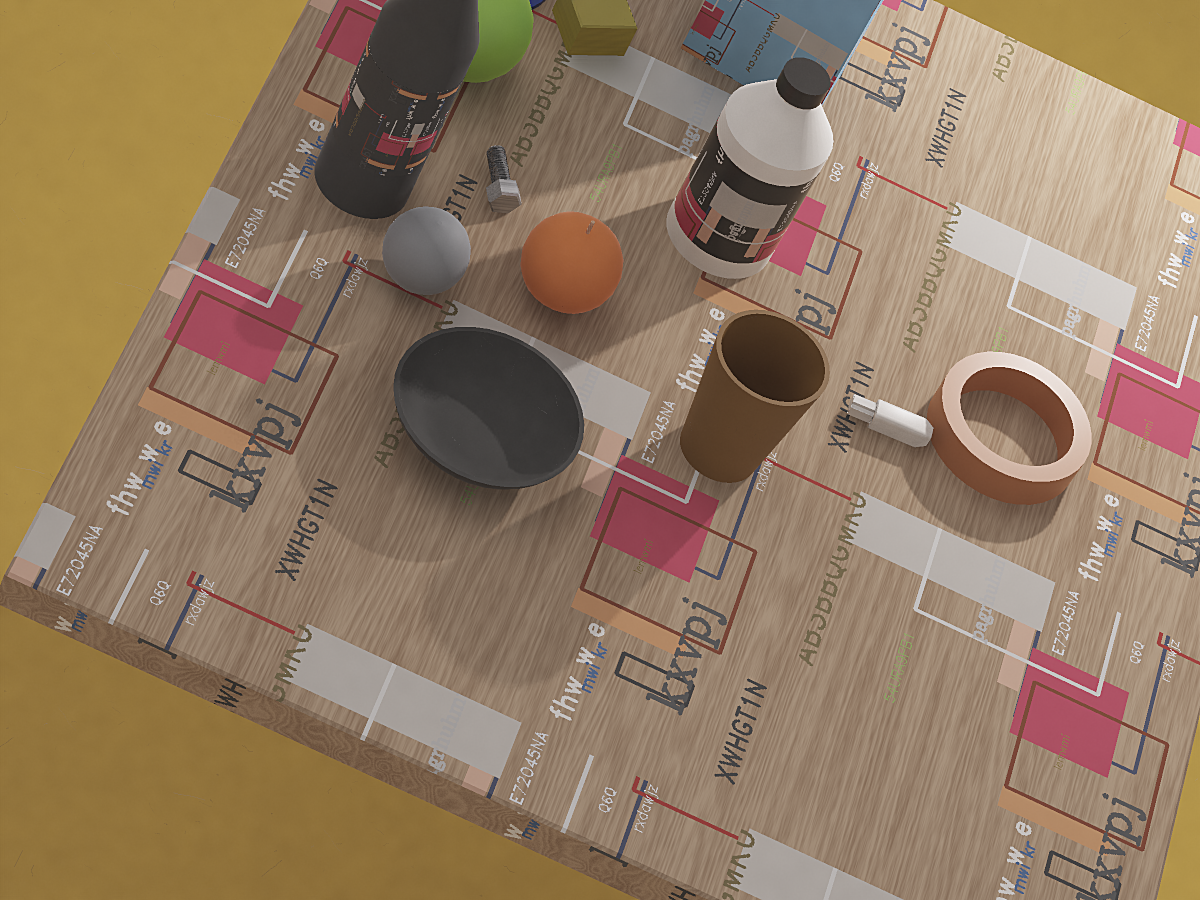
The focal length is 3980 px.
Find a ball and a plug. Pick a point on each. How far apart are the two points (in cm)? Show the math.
Ball: at (426, 250), depth ≈ 232.8 cm
Plug: at (892, 421), depth ≈ 241.6 cm
Difference in the image plane ≈ 29.6 cm
Depth difference = 241.6 − 232.8 = 8.8 cm
Distance = √(difference in the image plane² + depth difference²) = √(29.6² + 8.8²) = 30.9 cm
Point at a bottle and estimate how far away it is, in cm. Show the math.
Pixel: (753, 172)
Edges: (708, 137), (807, 193)
Apparent size = √((807 − 708)² + (193 − 137)²) = 114 px
Physical size ≈ 6.9 cm
Distance = focal length × physical size ÷ apparent size = 3980 × 6.9 ÷ 114 = 240.9 cm
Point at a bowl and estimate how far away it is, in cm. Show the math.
Pixel: (488, 408)
Edges: (401, 359), (574, 458)
Apparent size = √((574 − 401)² + (458 − 359)²) = 199 px
Physical size ≈ 11.5 cm
Distance = focal length × physical size ÷ apparent size = 3980 × 11.5 ÷ 199 = 230.0 cm
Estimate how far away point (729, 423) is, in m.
2.311
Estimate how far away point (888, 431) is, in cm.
242.1
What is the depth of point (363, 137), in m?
2.342
